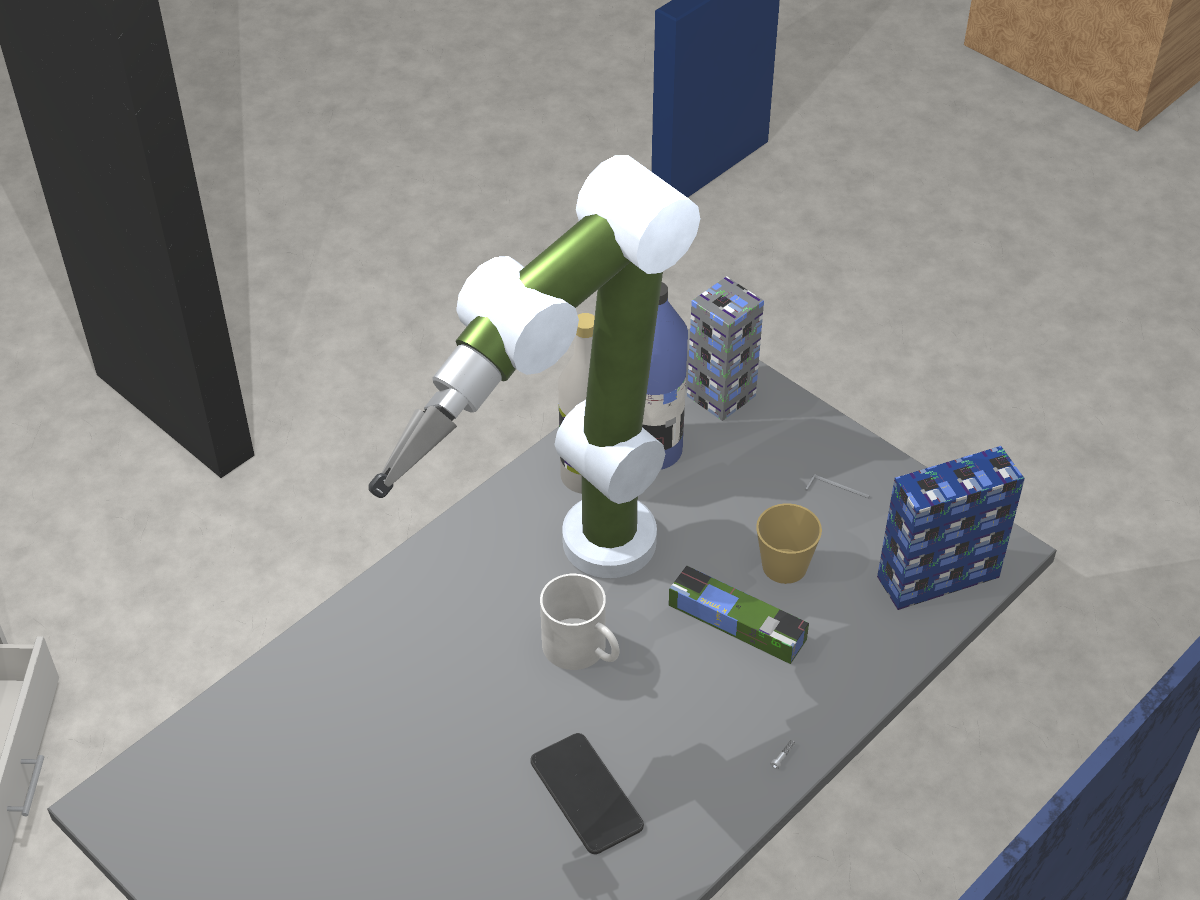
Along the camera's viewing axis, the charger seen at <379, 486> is 2.08 m out.
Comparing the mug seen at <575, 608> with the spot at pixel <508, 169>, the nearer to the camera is the mug seen at <575, 608>.
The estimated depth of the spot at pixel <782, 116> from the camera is 4.25 m.
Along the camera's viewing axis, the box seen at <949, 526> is 2.33 m out.
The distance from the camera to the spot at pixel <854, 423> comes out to 2.66 m.
